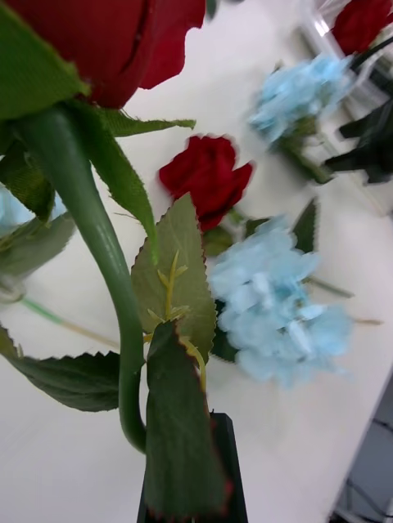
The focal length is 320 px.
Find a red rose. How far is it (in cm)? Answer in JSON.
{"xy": [209, 173], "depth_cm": 29.3}
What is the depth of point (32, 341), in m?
0.26
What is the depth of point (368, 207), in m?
0.53
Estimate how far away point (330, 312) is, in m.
0.28
